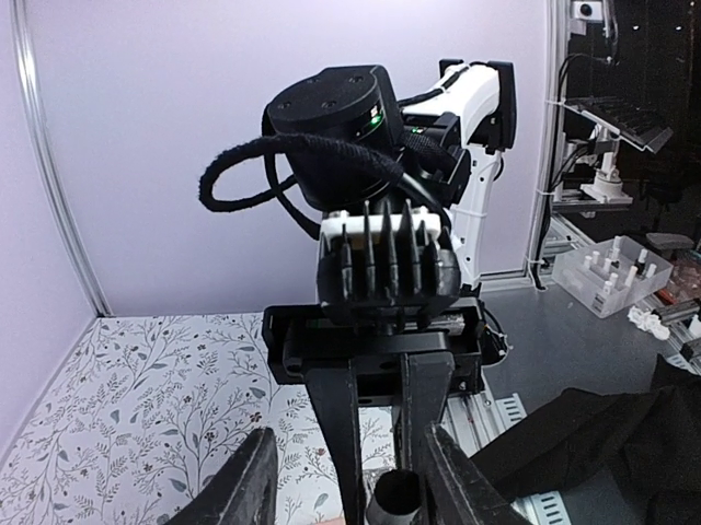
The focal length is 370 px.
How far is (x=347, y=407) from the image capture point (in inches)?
5.40

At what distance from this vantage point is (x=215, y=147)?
625 millimetres

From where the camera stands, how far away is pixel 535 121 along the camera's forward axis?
0.615m

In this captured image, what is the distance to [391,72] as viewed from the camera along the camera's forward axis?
0.575 metres

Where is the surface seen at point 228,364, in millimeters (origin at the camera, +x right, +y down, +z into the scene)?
(-204, 185, 603)

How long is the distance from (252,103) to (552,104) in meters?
0.544

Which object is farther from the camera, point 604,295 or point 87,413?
point 604,295

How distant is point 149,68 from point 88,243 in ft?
1.363

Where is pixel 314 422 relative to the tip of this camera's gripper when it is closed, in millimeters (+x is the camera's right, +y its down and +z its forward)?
(-46, 184, 401)

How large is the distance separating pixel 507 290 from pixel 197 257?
0.647m

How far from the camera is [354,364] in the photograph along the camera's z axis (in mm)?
146

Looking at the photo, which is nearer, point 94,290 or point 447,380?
point 447,380

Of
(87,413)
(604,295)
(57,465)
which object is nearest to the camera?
(57,465)

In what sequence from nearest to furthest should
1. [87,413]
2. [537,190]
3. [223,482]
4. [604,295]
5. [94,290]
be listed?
[223,482], [87,413], [604,295], [537,190], [94,290]

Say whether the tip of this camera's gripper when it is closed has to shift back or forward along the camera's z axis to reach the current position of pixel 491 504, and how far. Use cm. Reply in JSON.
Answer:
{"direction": "back", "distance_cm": 3.7}

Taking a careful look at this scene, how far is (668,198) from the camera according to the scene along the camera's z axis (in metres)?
2.170

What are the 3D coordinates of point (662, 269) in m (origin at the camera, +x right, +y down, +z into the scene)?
(0.718, 0.028, 0.641)

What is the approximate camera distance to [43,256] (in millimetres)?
602

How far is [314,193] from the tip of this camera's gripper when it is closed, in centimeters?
12.9

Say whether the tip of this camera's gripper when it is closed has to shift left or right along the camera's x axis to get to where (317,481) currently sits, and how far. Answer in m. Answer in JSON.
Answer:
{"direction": "left", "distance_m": 0.038}

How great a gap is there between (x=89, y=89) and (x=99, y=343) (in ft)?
1.700

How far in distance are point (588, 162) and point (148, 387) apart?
135.3 cm

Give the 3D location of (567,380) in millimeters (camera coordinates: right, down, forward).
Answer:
(353, 197, 504)

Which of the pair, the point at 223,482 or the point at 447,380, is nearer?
the point at 223,482

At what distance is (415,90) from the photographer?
0.590m

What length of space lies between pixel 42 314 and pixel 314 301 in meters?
0.591

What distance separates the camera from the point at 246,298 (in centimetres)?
77.7
